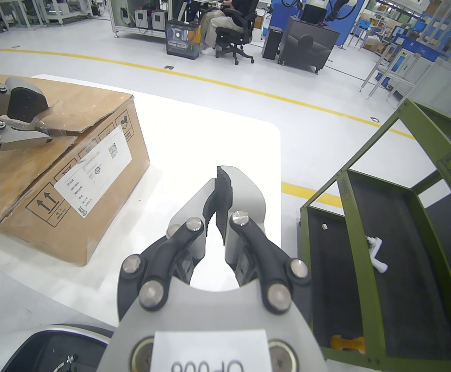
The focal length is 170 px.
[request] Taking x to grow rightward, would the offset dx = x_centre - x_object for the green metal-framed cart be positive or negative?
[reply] Negative.
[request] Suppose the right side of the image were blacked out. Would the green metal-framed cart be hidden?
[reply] Yes.
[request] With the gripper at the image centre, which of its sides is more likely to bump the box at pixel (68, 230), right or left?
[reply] Left.
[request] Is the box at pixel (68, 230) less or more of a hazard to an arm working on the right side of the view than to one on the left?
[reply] Less.
